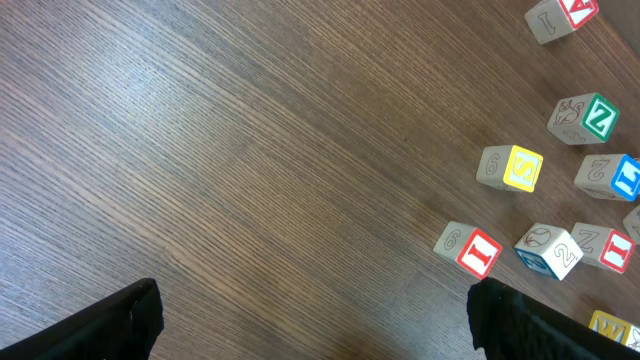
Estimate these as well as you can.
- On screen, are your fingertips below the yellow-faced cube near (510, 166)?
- Yes
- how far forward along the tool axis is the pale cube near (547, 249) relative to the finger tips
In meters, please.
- 0.133 meters
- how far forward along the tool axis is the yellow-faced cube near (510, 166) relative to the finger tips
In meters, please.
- 0.150 meters
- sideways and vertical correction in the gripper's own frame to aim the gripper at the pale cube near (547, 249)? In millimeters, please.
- 178 millimeters to the right / 88 millimeters down
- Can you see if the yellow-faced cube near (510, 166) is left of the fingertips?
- No
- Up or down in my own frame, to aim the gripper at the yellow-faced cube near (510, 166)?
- Down
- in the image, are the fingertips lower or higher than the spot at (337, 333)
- Higher
